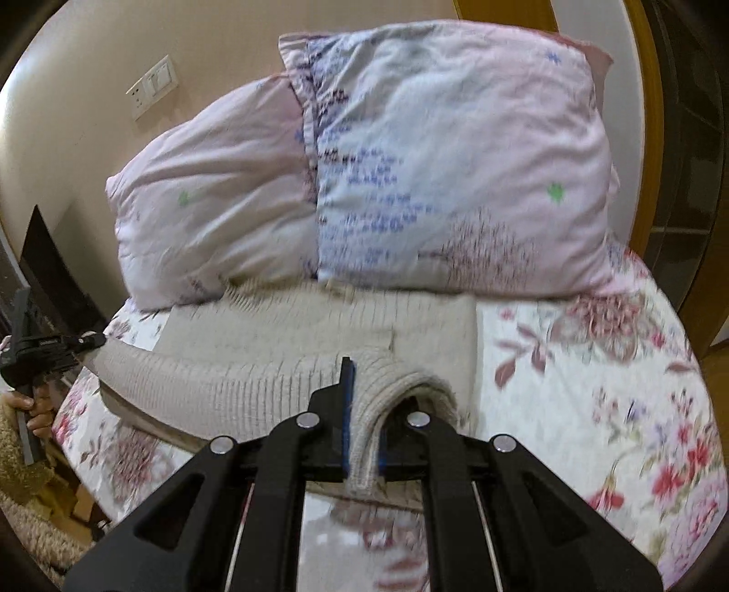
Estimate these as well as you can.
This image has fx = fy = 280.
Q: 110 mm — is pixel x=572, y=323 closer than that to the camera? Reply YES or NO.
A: NO.
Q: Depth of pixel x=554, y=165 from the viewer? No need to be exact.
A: The distance between the lens and pixel x=554, y=165 is 231 mm.
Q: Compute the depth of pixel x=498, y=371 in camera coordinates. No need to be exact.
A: Measured from the camera, pixel x=498, y=371 is 255 mm away.
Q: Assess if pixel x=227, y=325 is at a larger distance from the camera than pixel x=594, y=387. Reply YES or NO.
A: YES.
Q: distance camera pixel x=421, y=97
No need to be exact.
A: Relative to the camera, pixel x=421, y=97 sits at a depth of 262 mm.
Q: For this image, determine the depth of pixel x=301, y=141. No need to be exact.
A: From the lens, pixel x=301, y=141 is about 344 mm away.
